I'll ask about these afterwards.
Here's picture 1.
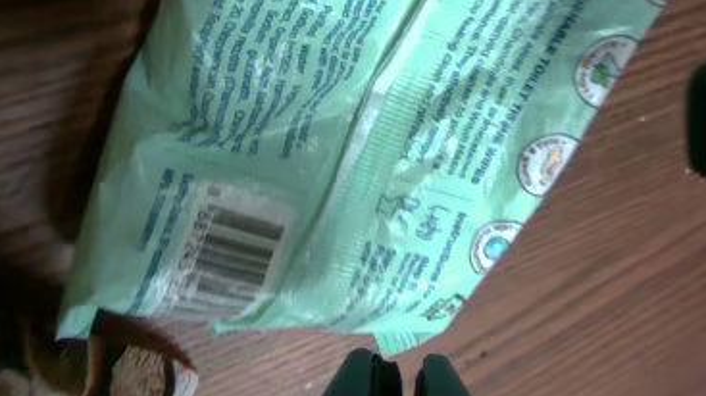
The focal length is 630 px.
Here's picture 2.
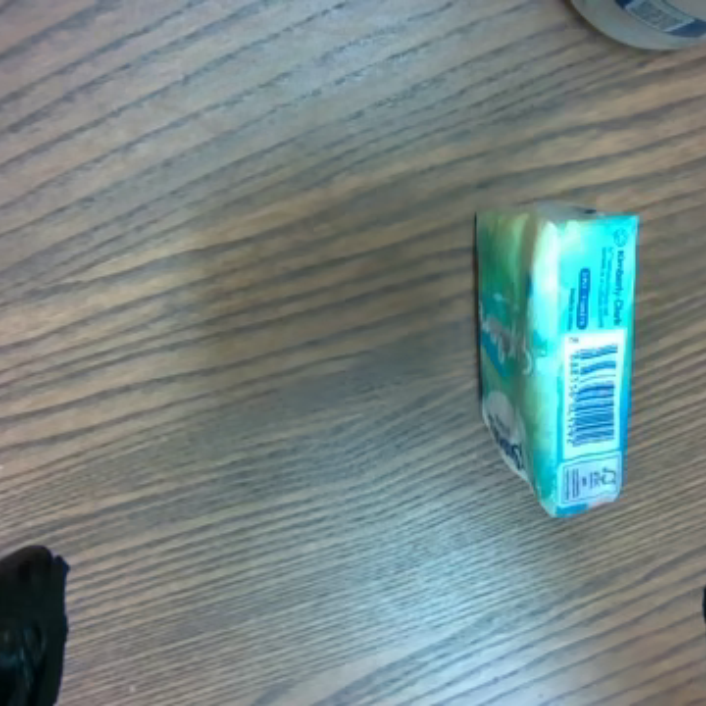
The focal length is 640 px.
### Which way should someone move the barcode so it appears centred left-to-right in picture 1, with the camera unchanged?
right

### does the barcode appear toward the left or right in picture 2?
right

